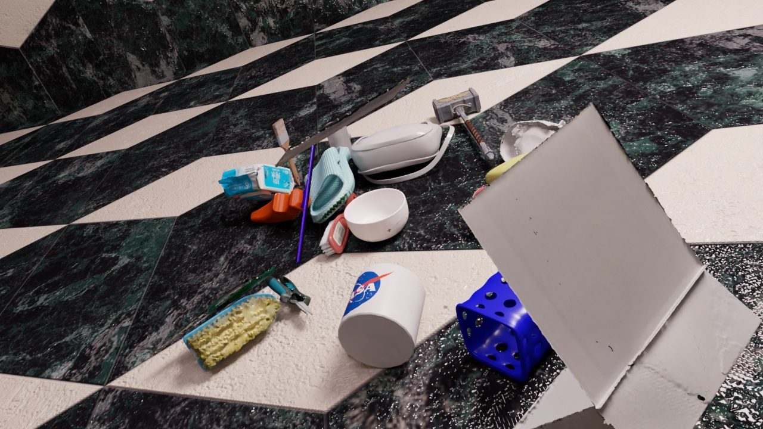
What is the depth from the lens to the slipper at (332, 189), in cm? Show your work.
Opposite edges: (330, 147), (330, 217)
Actual size across the line of sight ≈ 13.3 cm
Apparent size = 217 - 147 = 70 px
Focal length ≈ 550 px
Distance from the camera = focal length · actual size / apparent size = 550 · 13.3 / 70 = 104.5 cm
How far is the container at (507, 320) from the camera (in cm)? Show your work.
Opposite edges: (471, 295), (528, 375)
Actual size across the line of sight ≈ 11.0 cm
Apparent size = √((528 - 471)² + (375 - 295)²) = 98 px
Distance from the camera = focal length · actual size / apparent size = 550 · 11.0 / 98 = 61.7 cm
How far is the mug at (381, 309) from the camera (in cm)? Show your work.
Opposite edges: (400, 265), (367, 365)
Actual size across the line of sight ≈ 13.0 cm
Apparent size = √((400 - 367)² + (365 - 265)²) = 105 px
Distance from the camera = focal length · actual size / apparent size = 550 · 13.0 / 105 = 68.1 cm
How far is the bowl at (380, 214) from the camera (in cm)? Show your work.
Opposite edges: (343, 214), (409, 214)
Actual size across the line of sight ≈ 10.8 cm
Apparent size = 409 - 343 = 66 px
Distance from the camera = focal length · actual size / apparent size = 550 · 10.8 / 66 = 90.0 cm
